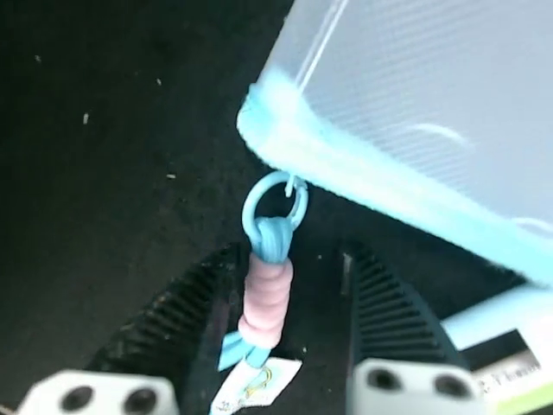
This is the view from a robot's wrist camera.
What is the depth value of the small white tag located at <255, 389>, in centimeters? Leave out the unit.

16.4

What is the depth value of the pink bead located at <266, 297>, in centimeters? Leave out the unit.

12.5

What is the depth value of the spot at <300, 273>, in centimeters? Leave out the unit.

14.4

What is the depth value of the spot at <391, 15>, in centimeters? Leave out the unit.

10.4

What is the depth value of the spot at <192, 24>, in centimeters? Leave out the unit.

10.8

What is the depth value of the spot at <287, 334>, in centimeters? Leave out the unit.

15.5

